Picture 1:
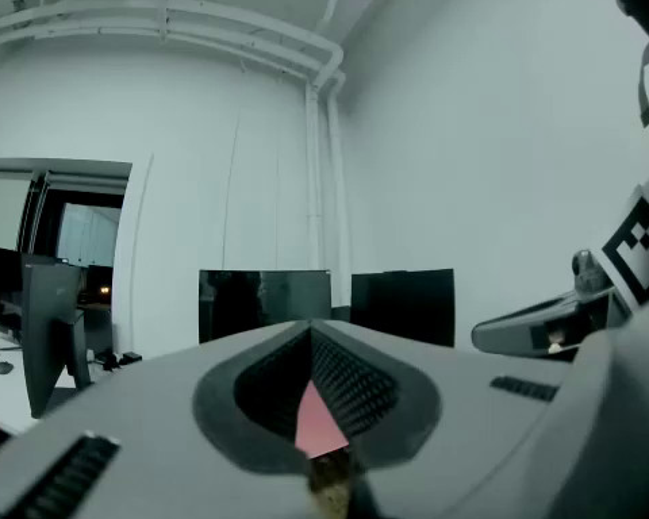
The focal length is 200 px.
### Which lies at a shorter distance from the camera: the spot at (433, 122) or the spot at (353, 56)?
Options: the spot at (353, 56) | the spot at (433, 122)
the spot at (433, 122)

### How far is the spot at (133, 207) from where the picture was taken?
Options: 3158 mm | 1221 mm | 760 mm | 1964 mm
760 mm

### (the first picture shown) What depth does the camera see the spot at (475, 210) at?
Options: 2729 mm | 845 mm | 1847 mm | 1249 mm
845 mm

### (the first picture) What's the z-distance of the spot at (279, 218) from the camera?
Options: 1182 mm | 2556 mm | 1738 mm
1182 mm

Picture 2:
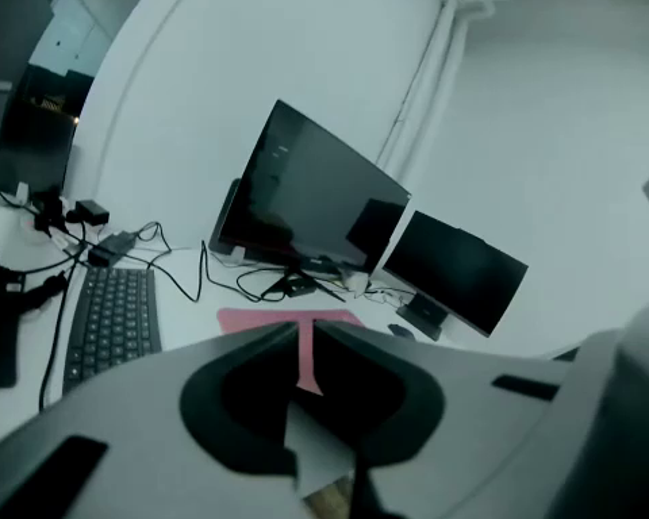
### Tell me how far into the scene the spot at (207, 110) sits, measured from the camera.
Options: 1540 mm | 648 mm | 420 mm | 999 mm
420 mm

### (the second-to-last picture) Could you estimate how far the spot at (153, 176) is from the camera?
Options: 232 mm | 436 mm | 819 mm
819 mm

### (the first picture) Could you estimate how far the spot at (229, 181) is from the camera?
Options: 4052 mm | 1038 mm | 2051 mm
1038 mm

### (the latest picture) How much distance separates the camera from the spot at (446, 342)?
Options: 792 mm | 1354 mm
792 mm

